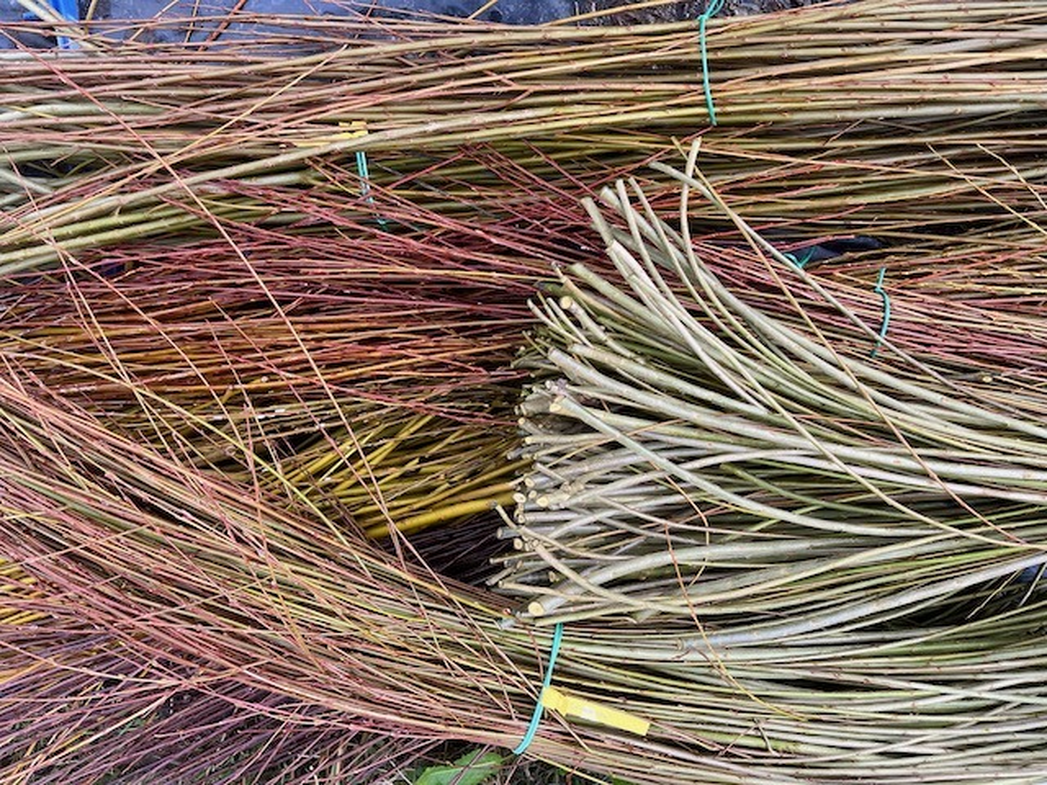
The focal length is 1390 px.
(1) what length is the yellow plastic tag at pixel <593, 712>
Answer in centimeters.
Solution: Maybe 11 centimetres.
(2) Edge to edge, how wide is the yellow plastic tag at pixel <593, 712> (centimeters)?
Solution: About 2 centimetres.
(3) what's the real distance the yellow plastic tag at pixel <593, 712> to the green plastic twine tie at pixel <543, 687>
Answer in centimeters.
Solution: About 6 centimetres.
